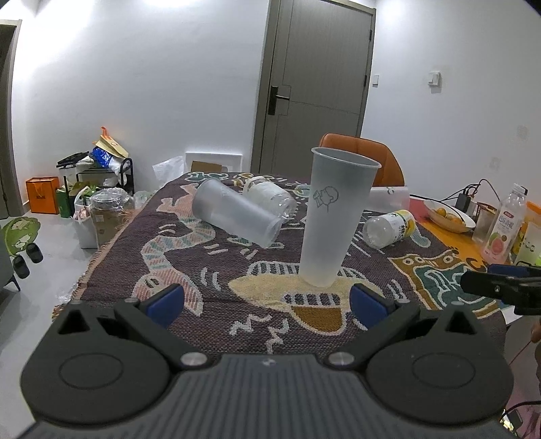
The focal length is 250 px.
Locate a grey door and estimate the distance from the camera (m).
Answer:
(318, 88), 1.723 m

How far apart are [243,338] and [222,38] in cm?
196.6

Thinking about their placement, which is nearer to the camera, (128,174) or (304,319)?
(304,319)

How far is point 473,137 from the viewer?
800 millimetres

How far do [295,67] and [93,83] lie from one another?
1.658 metres

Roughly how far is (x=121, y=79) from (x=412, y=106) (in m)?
2.106

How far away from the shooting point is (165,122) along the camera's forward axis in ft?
5.651

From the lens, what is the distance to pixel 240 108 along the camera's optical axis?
174.6 cm

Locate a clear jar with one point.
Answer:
[271, 198]

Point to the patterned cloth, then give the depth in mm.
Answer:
(189, 277), 318 mm

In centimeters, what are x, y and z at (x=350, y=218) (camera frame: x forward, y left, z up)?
(28.7, -9.8, 0.8)

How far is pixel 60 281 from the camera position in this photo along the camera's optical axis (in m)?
1.131

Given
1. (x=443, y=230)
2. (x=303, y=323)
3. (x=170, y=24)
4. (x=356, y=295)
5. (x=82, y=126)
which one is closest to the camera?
(x=356, y=295)

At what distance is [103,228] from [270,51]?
1683 millimetres

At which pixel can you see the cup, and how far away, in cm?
(338, 223), 28.8 cm

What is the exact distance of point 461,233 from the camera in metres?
0.611

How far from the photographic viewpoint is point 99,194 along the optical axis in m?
1.265

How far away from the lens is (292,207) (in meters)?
0.493

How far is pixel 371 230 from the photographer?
44.7 centimetres

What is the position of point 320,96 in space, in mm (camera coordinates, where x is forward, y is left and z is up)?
(1754, -410, 1014)

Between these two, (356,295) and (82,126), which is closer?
(356,295)
